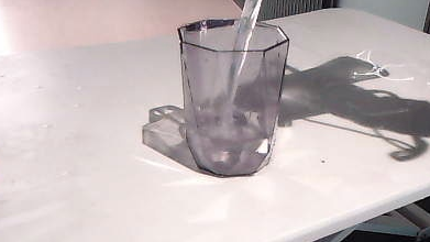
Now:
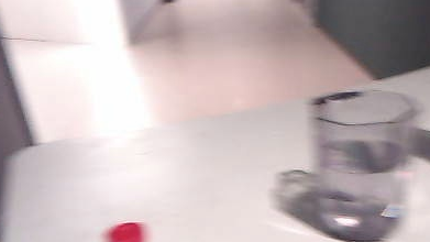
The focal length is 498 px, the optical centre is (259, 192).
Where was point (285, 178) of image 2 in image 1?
[157, 114]
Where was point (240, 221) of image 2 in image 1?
[104, 157]
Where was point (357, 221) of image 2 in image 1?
[227, 155]
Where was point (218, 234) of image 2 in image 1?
[78, 170]
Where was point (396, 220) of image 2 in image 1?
[265, 156]
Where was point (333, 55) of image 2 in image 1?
[221, 0]
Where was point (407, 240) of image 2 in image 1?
[275, 174]
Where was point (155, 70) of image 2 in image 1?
[23, 2]
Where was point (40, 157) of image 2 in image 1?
out of view
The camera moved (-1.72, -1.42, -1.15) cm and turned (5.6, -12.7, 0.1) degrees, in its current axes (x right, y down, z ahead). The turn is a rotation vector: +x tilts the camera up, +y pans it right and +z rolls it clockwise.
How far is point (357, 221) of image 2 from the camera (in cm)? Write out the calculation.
Match in image 1: (227, 155)
Lens distortion: small
Corrected for the turn = (227, 155) rotated by (-5.6, 12.7, -0.1) degrees = (338, 204)
Disparity in x = 338 - 357 = -19 px
Pixels from centre = 338 - 259 = 79 px
Depth = (focal length × move right - pixels from centre × move ahead) / disparity = (498 × (-1.72) - 79 × (-1.15)) / (-19) = (-856.56 - (-90.85)) / (-19) = -765.71 / (-19) = 40.3 cm
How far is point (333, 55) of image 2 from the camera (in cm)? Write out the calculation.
Match in image 1: (221, 0)
Lens distortion: small
Corrected for the turn = (221, 0) rotated by (-5.6, 12.7, -0.1) degrees = (331, 53)
Disparity in x = 331 - 333 = -2 px, too small to triangulate
Depth ≈ 441.8 cm
